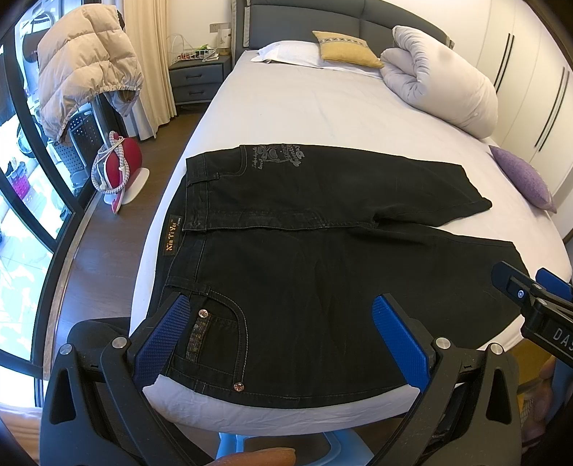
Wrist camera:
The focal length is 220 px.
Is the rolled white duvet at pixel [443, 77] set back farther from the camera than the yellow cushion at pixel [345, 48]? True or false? false
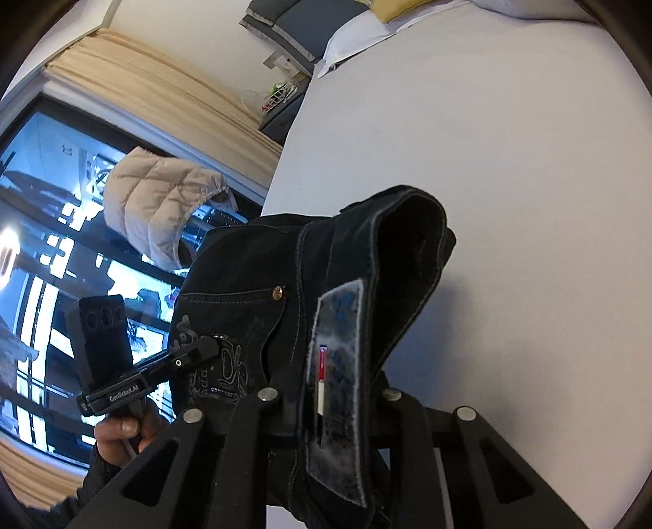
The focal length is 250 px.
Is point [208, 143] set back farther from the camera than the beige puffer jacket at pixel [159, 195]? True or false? true
